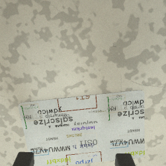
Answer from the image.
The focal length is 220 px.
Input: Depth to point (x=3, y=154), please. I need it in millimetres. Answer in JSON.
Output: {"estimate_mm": 159}
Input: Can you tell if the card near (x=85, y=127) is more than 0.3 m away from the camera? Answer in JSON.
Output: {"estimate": false}
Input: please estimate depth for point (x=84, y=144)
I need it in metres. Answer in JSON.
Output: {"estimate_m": 0.158}
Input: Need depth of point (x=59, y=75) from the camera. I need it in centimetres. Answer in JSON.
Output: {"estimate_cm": 14.4}
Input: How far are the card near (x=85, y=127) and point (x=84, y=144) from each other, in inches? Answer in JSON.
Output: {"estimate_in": 0.5}
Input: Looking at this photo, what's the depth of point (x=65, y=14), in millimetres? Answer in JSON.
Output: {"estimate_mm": 134}
